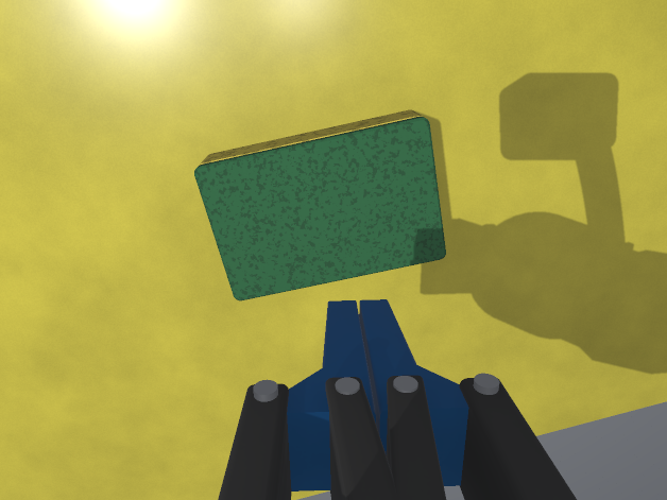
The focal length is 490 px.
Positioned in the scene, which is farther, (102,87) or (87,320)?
(87,320)

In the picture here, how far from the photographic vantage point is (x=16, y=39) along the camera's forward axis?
9.18 inches

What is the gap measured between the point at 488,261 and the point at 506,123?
7.9 cm

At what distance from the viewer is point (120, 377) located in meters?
0.309

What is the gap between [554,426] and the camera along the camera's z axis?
342mm

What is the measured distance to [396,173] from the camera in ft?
0.770

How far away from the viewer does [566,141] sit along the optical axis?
0.266 meters

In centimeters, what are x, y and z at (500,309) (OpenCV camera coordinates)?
(10.3, 3.6, 30.4)

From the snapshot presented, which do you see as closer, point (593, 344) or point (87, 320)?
point (87, 320)

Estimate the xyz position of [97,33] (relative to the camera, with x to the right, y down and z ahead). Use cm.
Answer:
(-11.3, -10.3, 23.4)

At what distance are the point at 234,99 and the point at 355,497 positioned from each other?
0.218 meters

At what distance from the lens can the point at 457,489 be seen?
1.588 m

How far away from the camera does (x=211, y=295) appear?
0.953ft

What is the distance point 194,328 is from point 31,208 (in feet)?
0.365

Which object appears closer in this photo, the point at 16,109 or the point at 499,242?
the point at 16,109

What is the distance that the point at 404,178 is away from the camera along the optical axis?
236 mm

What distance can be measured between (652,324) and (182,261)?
11.52 inches
